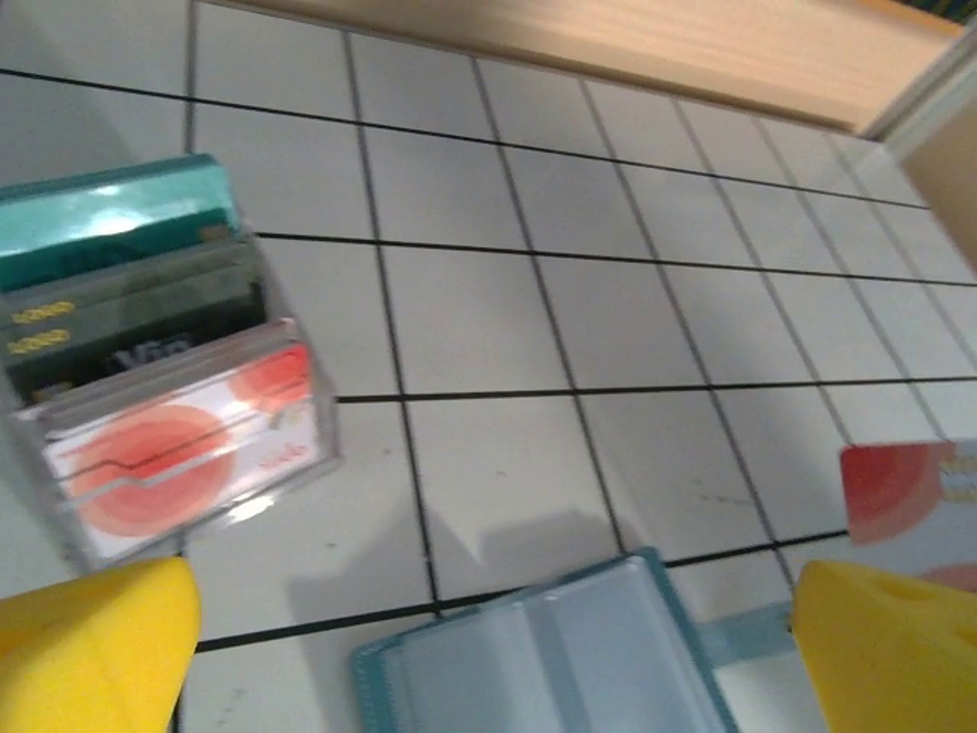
Question: Where would the held credit card at 909,489 land, top or bottom, once the image is given a quarter-turn counterclockwise?
Answer: Top.

Question: After flipping this image so top swaps with bottom, is the held credit card at 909,489 on the right or left?
Answer: Right.

